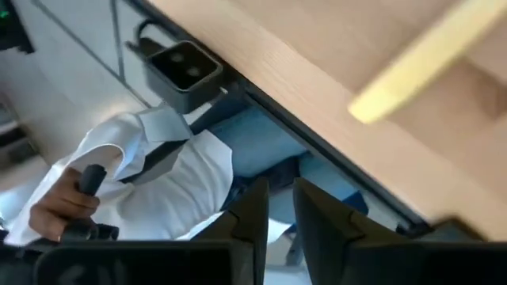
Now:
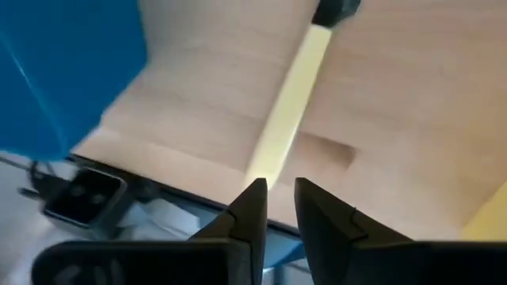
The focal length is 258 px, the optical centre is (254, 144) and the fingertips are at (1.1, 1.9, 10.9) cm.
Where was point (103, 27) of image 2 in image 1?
out of view
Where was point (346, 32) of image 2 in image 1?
out of view
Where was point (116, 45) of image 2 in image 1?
out of view
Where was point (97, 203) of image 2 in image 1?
[191, 76]
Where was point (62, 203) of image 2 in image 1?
[161, 62]
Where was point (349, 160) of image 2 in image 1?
[499, 111]
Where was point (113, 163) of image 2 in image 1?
[210, 45]
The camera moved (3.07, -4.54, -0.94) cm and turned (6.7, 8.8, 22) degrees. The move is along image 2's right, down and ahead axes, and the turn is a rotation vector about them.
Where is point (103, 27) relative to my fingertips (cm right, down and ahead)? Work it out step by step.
In image 1: out of view, so can't triangulate
Estimated depth ≈ 9.9 cm
Right of the camera = (x - centre x) × depth / focal length = (103 - 254) × 9.9 / 258 = -5.8 cm
Down from the camera = (y - centre y) × depth / focal length = (27 - 144) × 9.9 / 258 = -4.5 cm
Offset = (right, down, depth) - fingertips = (-5.8, -4.5, 9.9) - (1.1, 1.9, 10.9) = (-6.9, -6.4, -1.0) cm
Between the fingers? no
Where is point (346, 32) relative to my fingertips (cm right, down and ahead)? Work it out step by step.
In image 1: out of view, so can't triangulate
Estimated depth ≈ 10.2 cm
Right of the camera = (x - centre x) × depth / focal length = (346 - 254) × 10.2 / 258 = 3.6 cm
Down from the camera = (y - centre y) × depth / focal length = (32 - 144) × 10.2 / 258 = -4.4 cm
Offset = (right, down, depth) - fingertips = (3.6, -4.4, 10.2) - (1.1, 1.9, 10.9) = (2.5, -6.3, -0.7) cm
Between the fingers? no
